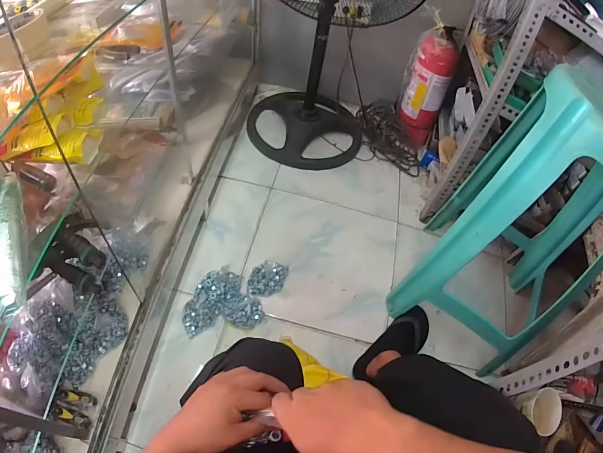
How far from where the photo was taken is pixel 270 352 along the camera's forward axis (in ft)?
1.643

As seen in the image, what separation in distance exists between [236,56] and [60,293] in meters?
0.900

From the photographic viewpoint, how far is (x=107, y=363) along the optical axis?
2.034ft

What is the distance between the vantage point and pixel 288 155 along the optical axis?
4.016 ft

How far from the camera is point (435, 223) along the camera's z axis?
1112 millimetres

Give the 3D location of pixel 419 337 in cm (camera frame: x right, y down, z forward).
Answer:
(30.7, 27.1, 87.7)

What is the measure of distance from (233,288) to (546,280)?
992 mm

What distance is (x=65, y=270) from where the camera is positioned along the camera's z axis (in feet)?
1.734

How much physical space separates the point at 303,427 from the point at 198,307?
600 millimetres

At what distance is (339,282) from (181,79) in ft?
2.171

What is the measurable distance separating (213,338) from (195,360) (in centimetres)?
6.8

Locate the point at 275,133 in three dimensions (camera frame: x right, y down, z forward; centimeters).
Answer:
(-8.4, -32.6, 126.8)

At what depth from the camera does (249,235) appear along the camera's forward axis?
1.026 meters

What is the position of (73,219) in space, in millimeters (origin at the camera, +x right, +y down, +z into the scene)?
(-395, -21, 559)

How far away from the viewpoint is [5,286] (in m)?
0.341

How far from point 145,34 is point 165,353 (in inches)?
28.97

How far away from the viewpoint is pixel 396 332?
860 mm

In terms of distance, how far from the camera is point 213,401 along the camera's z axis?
34.6cm
